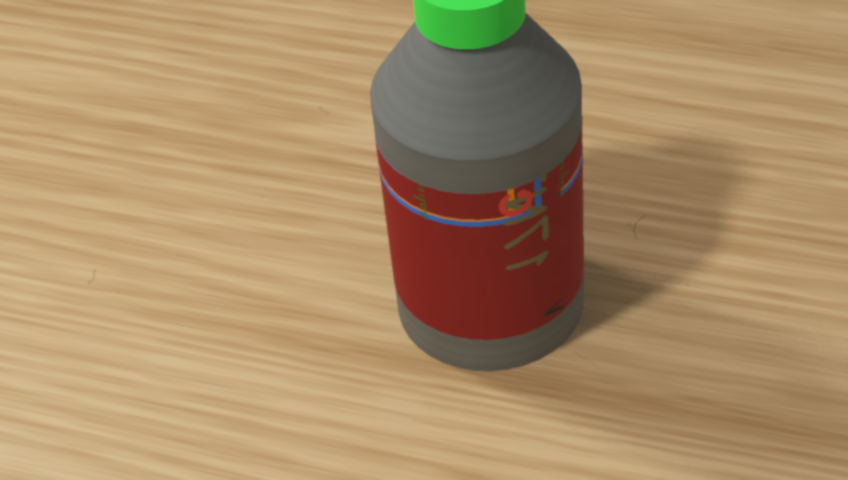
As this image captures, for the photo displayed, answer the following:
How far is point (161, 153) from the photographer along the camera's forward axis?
1.938ft

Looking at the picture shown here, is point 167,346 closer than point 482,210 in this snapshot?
No

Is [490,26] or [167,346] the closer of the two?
[490,26]

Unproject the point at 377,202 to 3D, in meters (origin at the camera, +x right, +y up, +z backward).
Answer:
(-0.016, 0.013, -0.565)

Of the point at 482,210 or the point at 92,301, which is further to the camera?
the point at 92,301

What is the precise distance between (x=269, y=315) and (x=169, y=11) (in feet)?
0.557

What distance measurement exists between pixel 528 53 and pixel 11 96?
25.2 centimetres

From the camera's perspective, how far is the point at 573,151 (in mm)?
465

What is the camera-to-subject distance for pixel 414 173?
18.01 inches

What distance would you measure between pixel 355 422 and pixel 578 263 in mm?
83

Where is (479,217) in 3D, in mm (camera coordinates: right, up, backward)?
(15, 6, -461)

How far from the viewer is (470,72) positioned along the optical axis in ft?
1.445

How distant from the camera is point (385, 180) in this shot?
476 mm

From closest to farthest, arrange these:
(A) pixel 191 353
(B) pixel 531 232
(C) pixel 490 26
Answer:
(C) pixel 490 26
(B) pixel 531 232
(A) pixel 191 353

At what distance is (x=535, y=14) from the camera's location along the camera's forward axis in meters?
0.629

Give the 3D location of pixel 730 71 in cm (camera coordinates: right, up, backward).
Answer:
(11.1, 6.1, -59.8)

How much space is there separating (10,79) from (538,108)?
26.0 centimetres

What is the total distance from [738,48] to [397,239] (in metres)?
0.184

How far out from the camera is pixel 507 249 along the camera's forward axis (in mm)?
472

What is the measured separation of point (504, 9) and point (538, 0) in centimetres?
20.7

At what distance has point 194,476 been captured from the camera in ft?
1.609

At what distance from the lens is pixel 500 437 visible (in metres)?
0.492

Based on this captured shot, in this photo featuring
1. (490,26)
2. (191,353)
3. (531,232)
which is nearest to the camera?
(490,26)
